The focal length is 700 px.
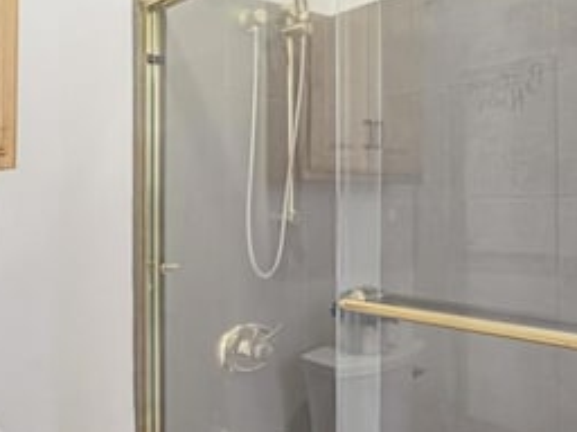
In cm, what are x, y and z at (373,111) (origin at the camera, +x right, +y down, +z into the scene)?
(19, -24, 159)

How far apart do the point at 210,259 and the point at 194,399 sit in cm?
39

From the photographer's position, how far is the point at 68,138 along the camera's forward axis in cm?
173

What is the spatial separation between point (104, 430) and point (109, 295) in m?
0.36

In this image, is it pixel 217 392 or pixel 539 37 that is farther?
pixel 217 392

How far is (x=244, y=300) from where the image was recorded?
6.30ft

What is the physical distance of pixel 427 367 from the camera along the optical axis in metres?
1.67

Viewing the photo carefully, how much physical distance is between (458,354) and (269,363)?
535mm

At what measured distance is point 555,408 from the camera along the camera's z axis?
160 centimetres

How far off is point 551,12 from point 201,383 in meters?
1.29

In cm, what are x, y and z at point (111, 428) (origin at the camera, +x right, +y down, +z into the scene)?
(-47, 56, 181)

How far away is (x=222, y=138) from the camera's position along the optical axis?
6.23ft

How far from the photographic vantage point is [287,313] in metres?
1.91

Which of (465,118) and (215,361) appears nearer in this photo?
(465,118)

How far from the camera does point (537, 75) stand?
1.61 metres

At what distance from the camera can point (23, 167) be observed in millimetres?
1648

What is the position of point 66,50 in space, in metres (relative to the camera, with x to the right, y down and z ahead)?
(-0.56, -0.42, 1.73)

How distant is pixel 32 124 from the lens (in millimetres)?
1665

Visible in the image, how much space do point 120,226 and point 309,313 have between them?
56cm

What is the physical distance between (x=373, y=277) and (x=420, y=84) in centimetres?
47
